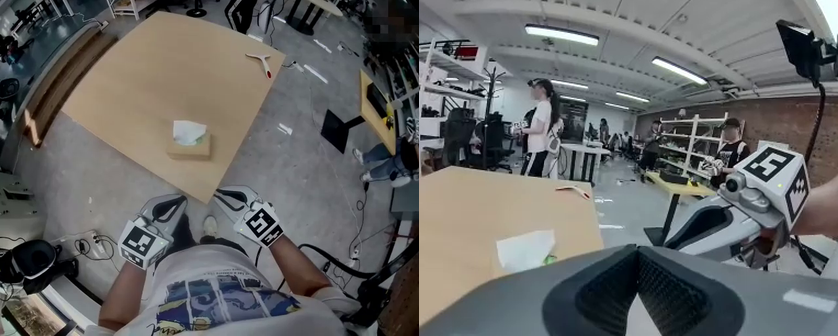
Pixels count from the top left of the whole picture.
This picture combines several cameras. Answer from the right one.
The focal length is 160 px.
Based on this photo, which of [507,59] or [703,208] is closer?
[703,208]

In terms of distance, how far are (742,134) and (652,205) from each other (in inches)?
97.94

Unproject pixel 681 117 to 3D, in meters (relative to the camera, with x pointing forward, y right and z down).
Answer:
(4.529, 1.532, -1.451)

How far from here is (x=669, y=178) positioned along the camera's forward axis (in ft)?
5.420

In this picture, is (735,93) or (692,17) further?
(735,93)

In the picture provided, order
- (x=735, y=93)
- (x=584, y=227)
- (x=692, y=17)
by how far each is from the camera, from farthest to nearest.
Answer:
(x=735, y=93) > (x=692, y=17) > (x=584, y=227)

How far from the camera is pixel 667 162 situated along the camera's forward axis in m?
4.560

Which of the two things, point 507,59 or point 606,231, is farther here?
point 507,59

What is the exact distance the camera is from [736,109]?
10.572 ft

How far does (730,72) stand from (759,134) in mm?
1347

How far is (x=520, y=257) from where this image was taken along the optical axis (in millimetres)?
278

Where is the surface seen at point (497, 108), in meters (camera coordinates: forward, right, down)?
(4.436, -4.265, -1.924)

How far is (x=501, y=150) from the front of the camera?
2228mm

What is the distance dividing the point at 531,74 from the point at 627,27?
418.6 centimetres

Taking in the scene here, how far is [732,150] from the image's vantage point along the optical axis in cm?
145.0

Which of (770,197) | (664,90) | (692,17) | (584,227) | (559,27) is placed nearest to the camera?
(770,197)

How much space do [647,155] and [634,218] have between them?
2246 mm

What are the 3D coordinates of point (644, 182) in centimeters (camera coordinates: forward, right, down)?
(408.0, 39.4, 37.0)

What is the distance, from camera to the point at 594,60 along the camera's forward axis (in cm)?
358.2

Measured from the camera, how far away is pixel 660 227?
1979 mm

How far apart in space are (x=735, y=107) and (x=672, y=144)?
6.352 ft

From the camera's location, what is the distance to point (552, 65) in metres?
4.059

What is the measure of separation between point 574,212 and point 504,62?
5349 mm
